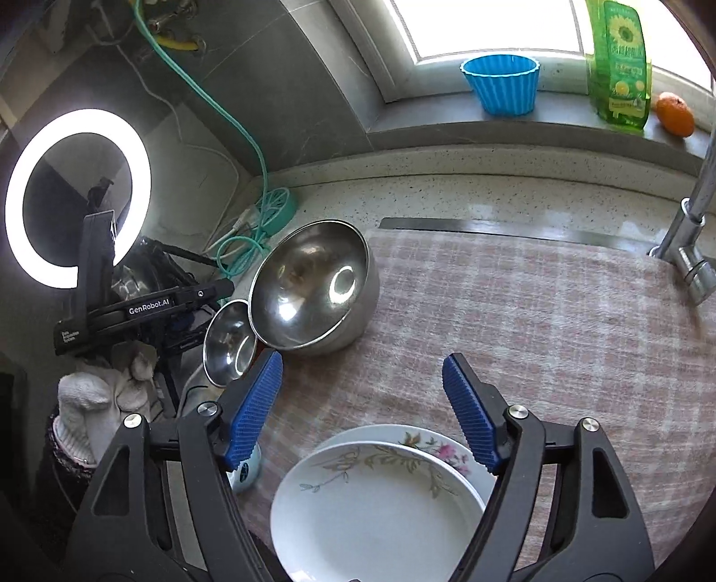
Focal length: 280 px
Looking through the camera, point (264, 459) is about 26.3 cm away.
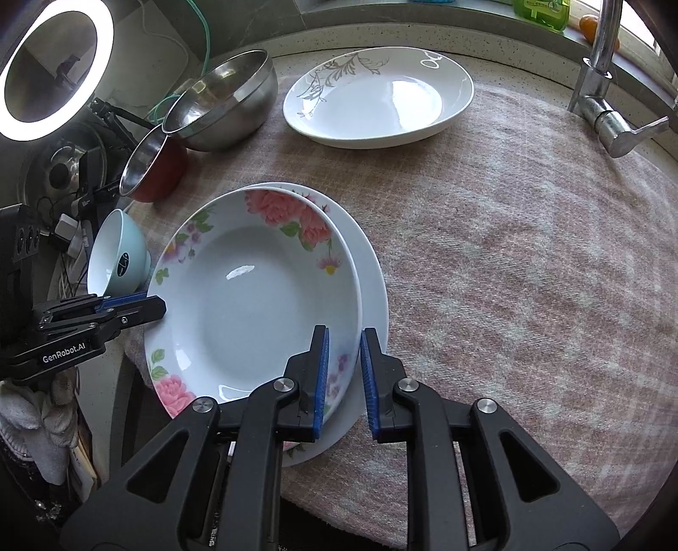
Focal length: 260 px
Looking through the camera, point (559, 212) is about 14.2 cm away.
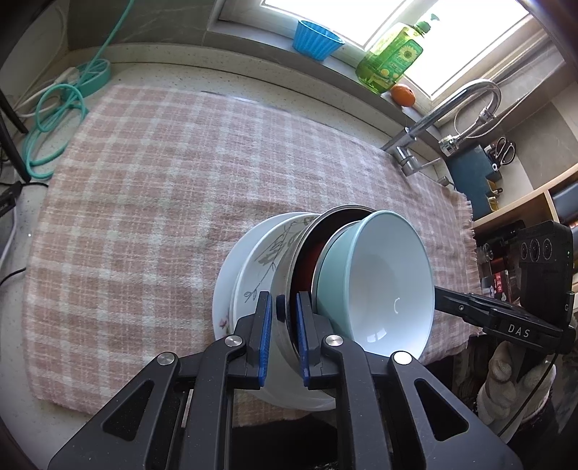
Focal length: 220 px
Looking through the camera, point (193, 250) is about 20.2 cm away.
